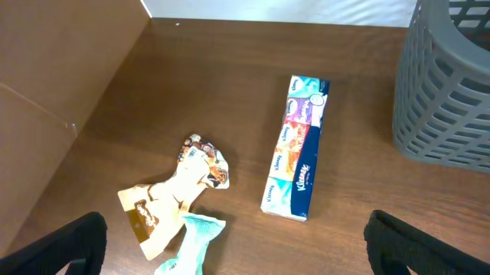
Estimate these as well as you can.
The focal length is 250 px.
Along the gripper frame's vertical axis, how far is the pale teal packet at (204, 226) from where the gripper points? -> Down: 0.254 m.
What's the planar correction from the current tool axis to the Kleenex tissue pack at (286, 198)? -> Right: 0.065 m, down: 0.187 m.
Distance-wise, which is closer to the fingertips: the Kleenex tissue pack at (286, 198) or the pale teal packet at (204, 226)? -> The Kleenex tissue pack.
